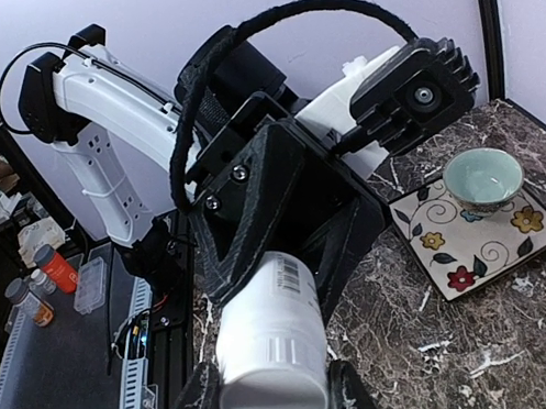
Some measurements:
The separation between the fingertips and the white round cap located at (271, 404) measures 0.012m.
